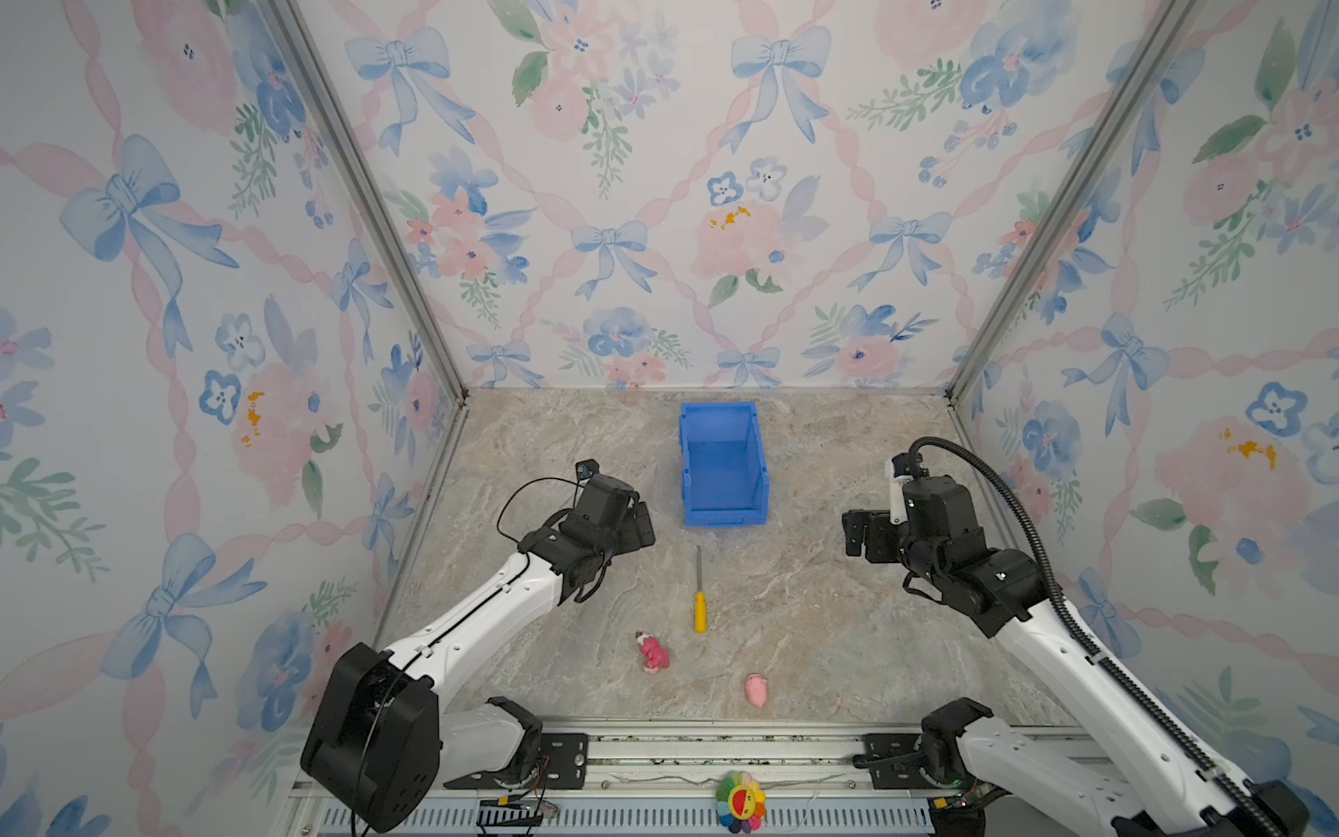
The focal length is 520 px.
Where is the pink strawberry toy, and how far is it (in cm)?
(654, 657), 81.8 cm
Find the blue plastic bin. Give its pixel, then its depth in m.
(710, 442), 1.127 m
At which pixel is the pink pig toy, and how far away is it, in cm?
(757, 686), 80.8 cm
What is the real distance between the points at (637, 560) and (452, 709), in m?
0.370
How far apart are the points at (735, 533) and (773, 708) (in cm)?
30.6
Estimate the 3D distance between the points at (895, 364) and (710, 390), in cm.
43.2
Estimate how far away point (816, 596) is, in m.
0.917
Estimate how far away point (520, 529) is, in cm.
99.9
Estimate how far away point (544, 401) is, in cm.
121.1
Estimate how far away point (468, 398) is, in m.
1.246
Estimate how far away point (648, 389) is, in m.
1.249
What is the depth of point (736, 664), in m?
0.848
